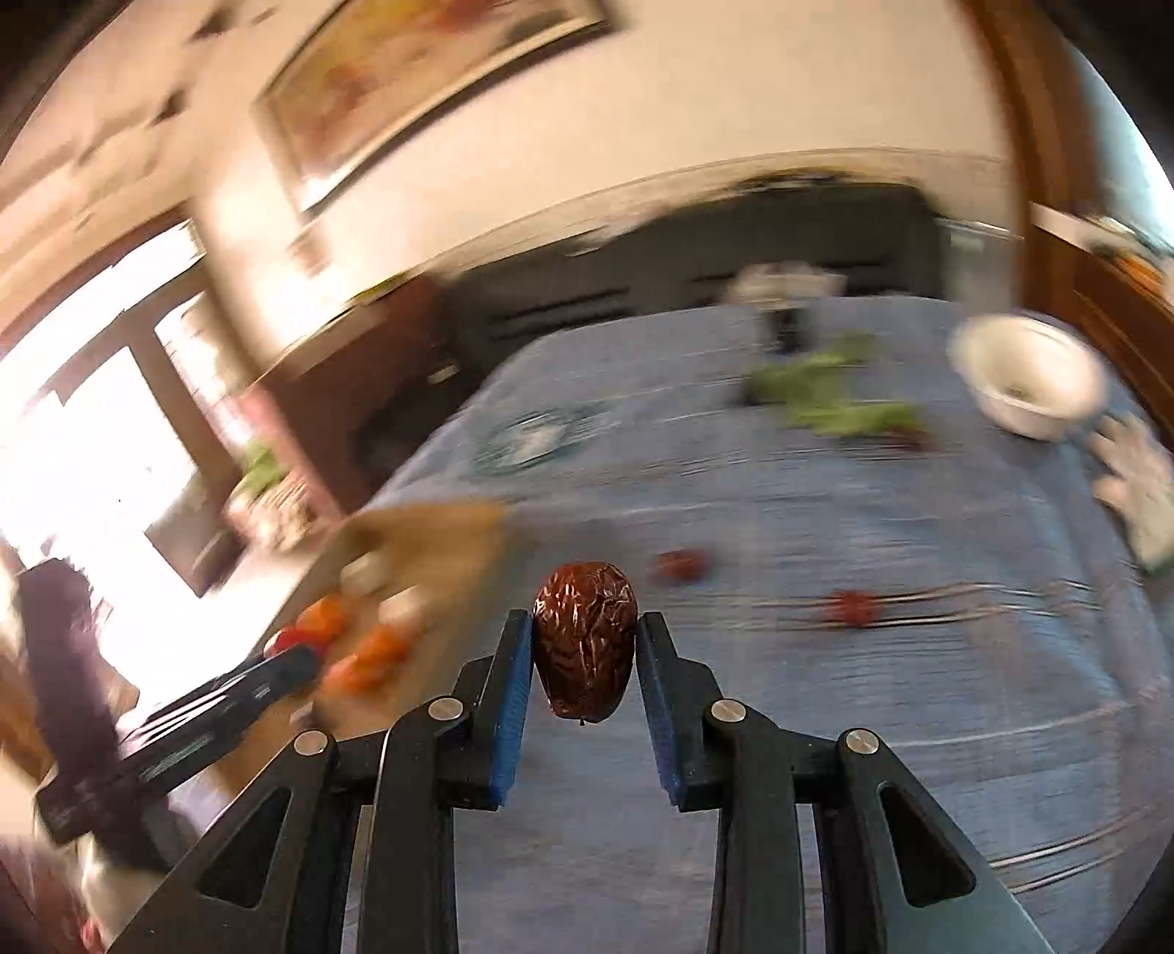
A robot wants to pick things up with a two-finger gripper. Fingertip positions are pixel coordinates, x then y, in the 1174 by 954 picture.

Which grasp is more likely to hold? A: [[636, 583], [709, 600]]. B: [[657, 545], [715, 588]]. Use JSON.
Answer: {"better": "B", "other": "misses"}

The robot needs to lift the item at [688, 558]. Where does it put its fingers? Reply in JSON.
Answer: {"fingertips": [[674, 547], [697, 586]]}

